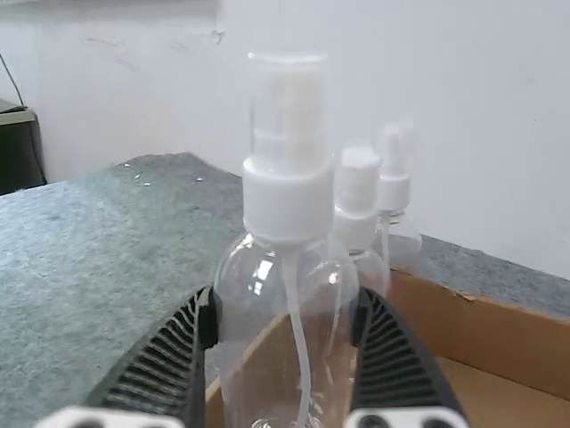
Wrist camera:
Operator: Say how far pixel (134,371) is from pixel (207,209).
1) 0.786 m
2) 0.222 m
3) 0.418 m
4) 0.118 m
Robot: 3)
Operator: Which of these is closer to the viewer: pixel (134,371) or pixel (335,102)?
1) pixel (335,102)
2) pixel (134,371)
Robot: 2)
Operator: Is the distance from the camera to pixel (422,140) greater than the distance to pixel (236,70)?
1) Yes
2) No
Robot: 2)
Operator: At what distance from the camera does pixel (474,117) appear?
1) 0.046 m
2) 0.093 m
3) 0.190 m
4) 0.387 m
Robot: 4)
